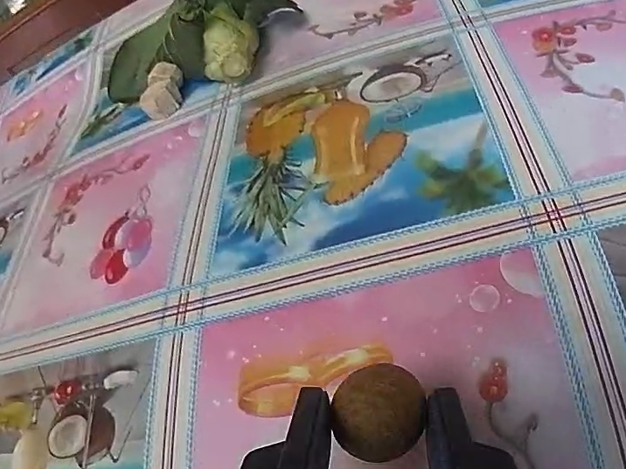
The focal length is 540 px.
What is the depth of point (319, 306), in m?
0.188
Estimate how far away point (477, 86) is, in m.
0.236
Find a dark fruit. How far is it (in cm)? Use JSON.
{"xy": [378, 405], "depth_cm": 11.5}
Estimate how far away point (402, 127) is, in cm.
23.3
